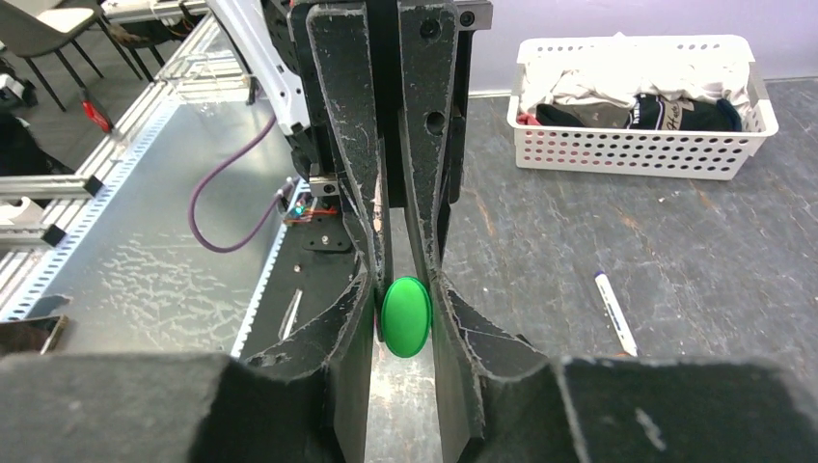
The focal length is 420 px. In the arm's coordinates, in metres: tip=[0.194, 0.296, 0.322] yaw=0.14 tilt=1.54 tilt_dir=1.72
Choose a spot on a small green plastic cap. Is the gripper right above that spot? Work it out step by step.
Small green plastic cap: at (407, 304)
Where the gripper would land: (449, 446)
Error right in the picture: about 0.003 m
Error up in the picture: about -0.015 m, after correcting for the viewing angle (in raw pixels, the point is above the landing spot)
Picture right, in the arm's axes = (cos(yaw), sin(yaw)) = (cos(0.14), sin(0.14)) = (0.990, 0.140)
Picture up, in the arm's axes = (-sin(yaw), cos(yaw)) = (-0.140, 0.990)
Move = error right * picture right + error up * picture up = 0.003 * (0.990, 0.140) + (-0.015) * (-0.140, 0.990) = (0.005, -0.014) m
New position = tip + move = (0.194, 0.296) + (0.005, -0.014) = (0.199, 0.282) m
Length of the move = sqrt(0.005^2 + (-0.014)^2) = 0.015 m
Lined up (within 0.02 m)? 0.015 < 0.02, so yes
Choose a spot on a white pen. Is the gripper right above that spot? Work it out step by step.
White pen: at (612, 304)
Where the gripper would land: (449, 446)
Error right in the picture: about 0.183 m
Error up in the picture: about 0.131 m
Picture right, in the arm's axes = (cos(yaw), sin(yaw)) = (cos(0.14), sin(0.14)) = (0.990, 0.140)
Picture up, in the arm's axes = (-sin(yaw), cos(yaw)) = (-0.140, 0.990)
Move = error right * picture right + error up * picture up = 0.183 * (0.990, 0.140) + 0.131 * (-0.140, 0.990) = (0.163, 0.155) m
New position = tip + move = (0.194, 0.296) + (0.163, 0.155) = (0.357, 0.451) m
Length of the move = sqrt(0.163^2 + 0.155^2) = 0.225 m
Lined up (within 0.02 m)? 0.225 >= 0.02, so no
